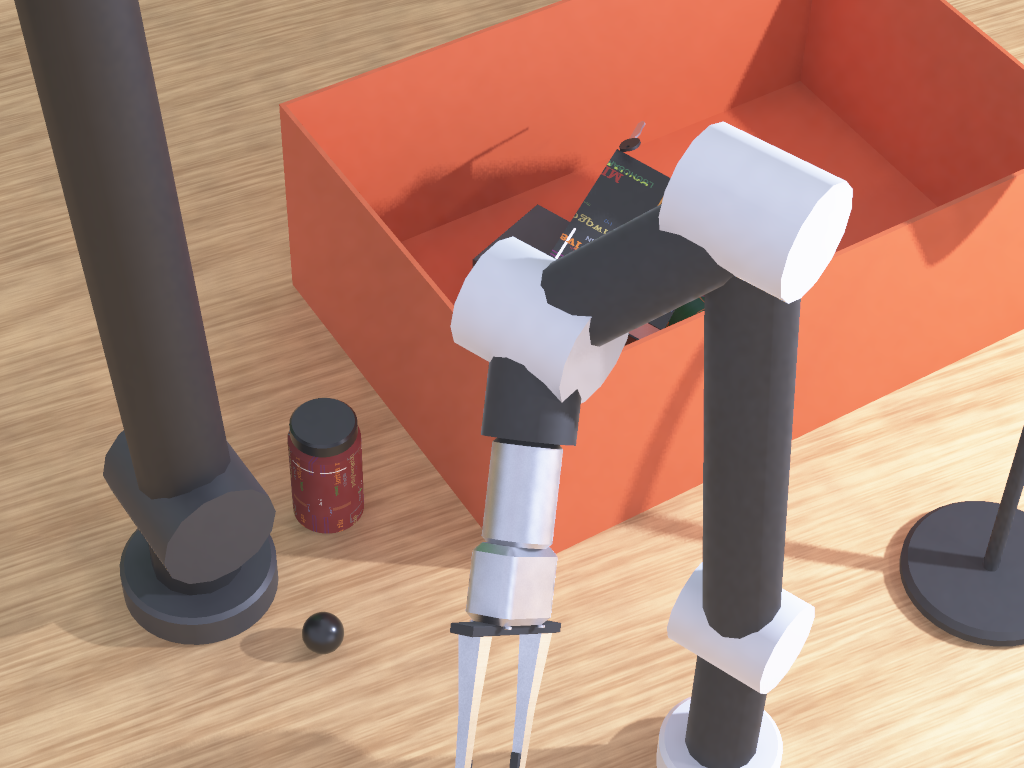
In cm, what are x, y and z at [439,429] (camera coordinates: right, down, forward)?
(-6.2, 3.9, 183.9)

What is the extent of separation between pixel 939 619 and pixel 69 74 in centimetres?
85.4

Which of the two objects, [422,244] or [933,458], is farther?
[422,244]

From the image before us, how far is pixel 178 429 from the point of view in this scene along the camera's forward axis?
5.226ft

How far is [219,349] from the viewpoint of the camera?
1.978 metres

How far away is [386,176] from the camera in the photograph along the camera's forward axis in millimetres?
2004

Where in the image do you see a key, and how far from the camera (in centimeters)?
[633, 139], 195.8 centimeters

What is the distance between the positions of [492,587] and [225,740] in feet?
1.718

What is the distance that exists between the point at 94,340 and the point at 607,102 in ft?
1.793

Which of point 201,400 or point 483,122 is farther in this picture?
point 483,122

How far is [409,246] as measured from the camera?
207.2cm

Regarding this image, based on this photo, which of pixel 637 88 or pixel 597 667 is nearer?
pixel 597 667

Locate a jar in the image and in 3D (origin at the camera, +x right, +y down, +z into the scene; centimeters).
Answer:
(326,465), at (-15.2, 6.7, 176.2)

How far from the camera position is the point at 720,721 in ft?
5.232

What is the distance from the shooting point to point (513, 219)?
2101mm

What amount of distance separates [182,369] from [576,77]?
653 millimetres

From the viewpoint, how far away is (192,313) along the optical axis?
5.020 ft

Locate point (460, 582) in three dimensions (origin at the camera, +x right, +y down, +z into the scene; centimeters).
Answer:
(-4.3, 16.6, 180.2)

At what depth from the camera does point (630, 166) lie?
1946mm
